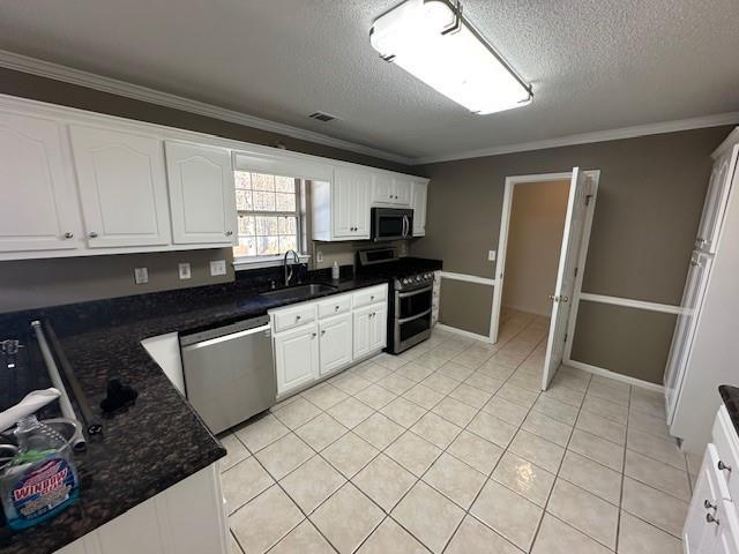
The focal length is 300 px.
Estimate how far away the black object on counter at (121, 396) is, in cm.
109.1
